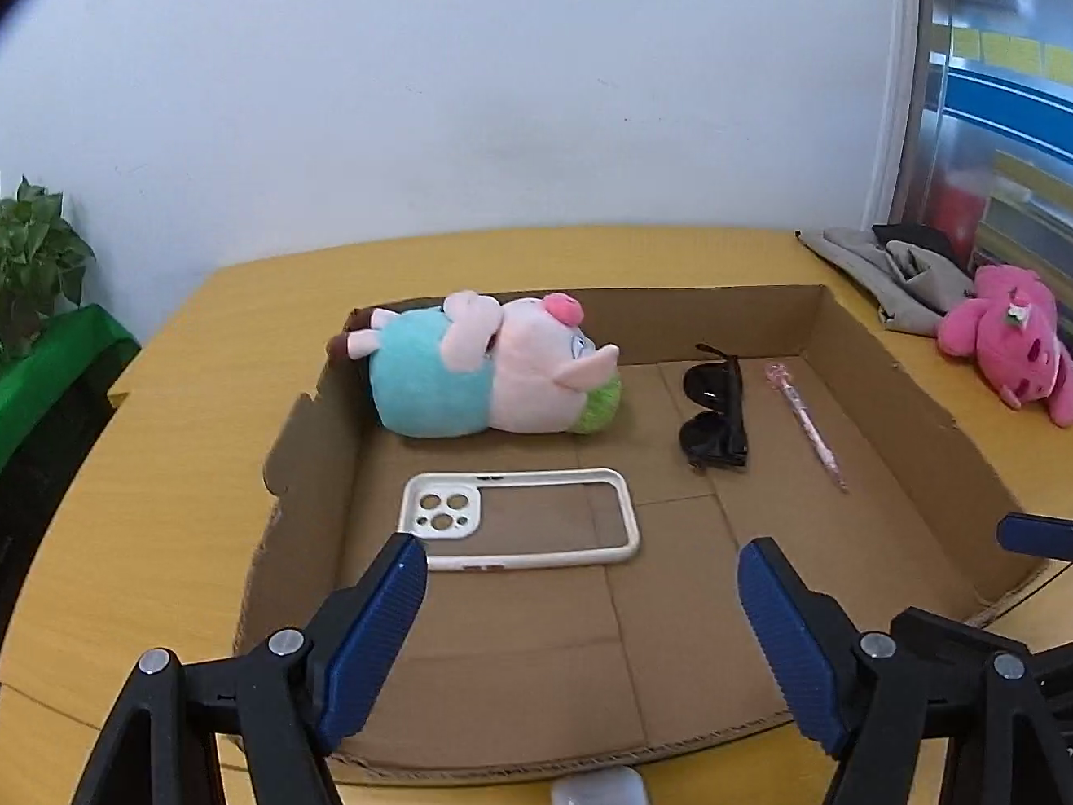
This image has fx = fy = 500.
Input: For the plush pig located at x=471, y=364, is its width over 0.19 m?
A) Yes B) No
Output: B
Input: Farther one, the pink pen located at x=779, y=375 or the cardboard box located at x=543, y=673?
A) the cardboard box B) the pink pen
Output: B
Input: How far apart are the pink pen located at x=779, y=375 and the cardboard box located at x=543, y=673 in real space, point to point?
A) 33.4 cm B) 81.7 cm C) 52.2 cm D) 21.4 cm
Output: A
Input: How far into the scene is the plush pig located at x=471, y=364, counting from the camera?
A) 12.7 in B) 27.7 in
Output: A
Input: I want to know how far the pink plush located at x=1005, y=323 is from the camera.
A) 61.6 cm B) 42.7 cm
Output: B
